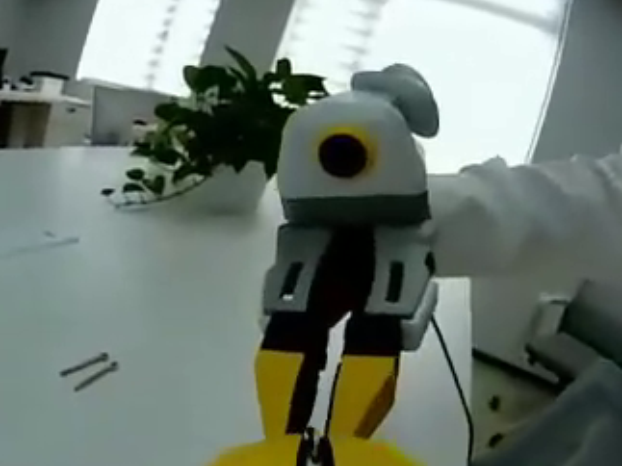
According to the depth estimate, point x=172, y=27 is 3.01 meters from the camera.
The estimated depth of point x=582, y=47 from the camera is 1.84 meters.
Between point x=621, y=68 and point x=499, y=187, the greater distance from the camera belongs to point x=621, y=68.
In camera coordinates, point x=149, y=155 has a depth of 0.78 meters.
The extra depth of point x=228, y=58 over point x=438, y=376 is 2.25 meters.
